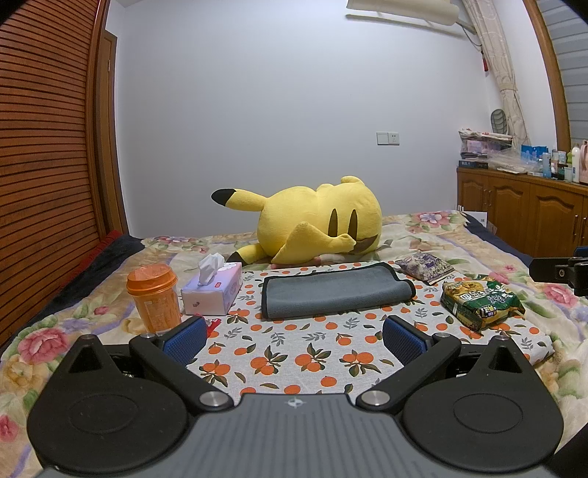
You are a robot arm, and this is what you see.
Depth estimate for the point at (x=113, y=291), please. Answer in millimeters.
That's 599 mm.
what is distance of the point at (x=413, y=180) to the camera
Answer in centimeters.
183.5 cm, roughly.
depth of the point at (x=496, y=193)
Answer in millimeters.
Estimated at 1390 mm.
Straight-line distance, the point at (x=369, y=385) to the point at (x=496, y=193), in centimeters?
Roughly 170.2 cm.
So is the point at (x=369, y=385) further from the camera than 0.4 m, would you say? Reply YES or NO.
NO
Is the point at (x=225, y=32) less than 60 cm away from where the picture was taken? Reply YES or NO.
NO
